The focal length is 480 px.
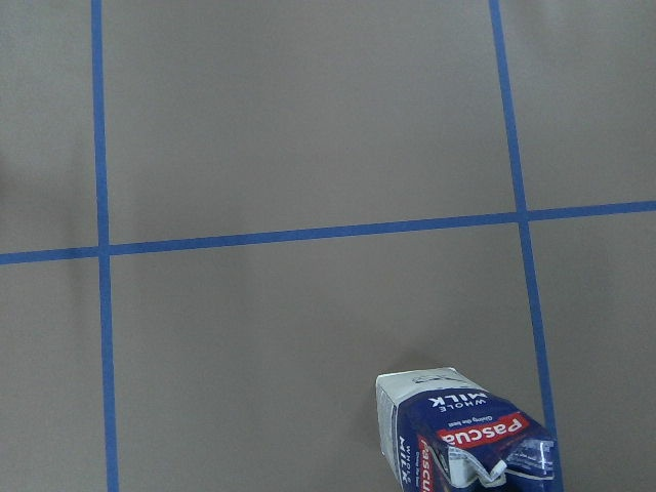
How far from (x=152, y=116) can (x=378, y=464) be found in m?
0.39

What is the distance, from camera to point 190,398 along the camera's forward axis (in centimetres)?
43.8

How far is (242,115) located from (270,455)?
0.32 m

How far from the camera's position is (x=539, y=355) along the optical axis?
0.45 metres

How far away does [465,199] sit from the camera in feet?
1.53

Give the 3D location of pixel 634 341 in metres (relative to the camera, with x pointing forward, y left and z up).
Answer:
(0.455, -0.293, -0.089)

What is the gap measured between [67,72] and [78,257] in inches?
7.25

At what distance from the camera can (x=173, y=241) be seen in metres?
0.45

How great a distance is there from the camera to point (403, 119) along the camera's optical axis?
0.47 m

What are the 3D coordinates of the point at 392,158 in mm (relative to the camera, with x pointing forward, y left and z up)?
(467, -62, 89)

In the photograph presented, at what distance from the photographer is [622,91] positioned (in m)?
0.48

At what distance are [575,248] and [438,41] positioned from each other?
24.7cm

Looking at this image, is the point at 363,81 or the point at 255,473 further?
the point at 363,81

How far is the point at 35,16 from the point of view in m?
0.47

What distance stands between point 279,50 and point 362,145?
0.13 metres

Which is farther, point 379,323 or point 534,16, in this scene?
point 534,16

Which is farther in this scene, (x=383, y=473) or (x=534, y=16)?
(x=534, y=16)

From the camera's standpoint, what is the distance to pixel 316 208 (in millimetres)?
460

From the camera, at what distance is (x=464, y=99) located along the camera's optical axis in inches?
18.73

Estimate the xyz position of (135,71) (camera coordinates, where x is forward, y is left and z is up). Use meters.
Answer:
(0.469, 0.190, 0.175)

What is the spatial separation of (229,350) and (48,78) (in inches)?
12.57
